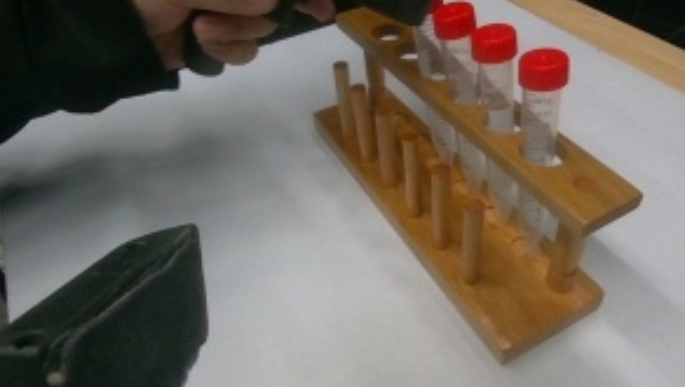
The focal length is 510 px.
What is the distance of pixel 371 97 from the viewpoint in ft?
1.32

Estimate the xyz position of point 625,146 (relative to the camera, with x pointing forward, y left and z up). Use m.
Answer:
(0.356, -0.208, 0.035)

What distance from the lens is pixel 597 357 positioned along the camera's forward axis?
24.3cm

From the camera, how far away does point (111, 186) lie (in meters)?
0.39

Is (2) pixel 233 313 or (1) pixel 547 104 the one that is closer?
(1) pixel 547 104

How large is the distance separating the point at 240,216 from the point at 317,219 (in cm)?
5.3

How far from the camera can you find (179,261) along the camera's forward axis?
3.15 inches

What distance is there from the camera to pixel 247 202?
1.188ft

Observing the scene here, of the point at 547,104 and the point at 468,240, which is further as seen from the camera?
the point at 468,240

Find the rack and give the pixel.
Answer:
(491, 240)

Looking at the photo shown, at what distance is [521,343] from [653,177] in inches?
6.95

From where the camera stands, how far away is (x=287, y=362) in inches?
10.50

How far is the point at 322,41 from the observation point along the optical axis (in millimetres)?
529

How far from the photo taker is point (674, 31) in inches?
52.33

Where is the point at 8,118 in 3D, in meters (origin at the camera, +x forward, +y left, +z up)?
(0.330, 0.198, 0.044)

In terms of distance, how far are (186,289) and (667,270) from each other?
0.944ft

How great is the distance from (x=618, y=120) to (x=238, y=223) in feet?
0.97

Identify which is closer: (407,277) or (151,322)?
(151,322)
